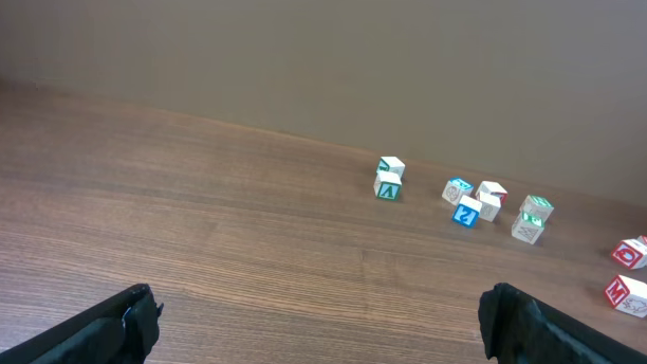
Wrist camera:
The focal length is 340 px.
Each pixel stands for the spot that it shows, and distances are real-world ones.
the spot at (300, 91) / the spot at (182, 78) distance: 20 cm
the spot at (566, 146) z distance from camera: 63 cm
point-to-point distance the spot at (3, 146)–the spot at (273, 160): 33 cm
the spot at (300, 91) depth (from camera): 59 cm
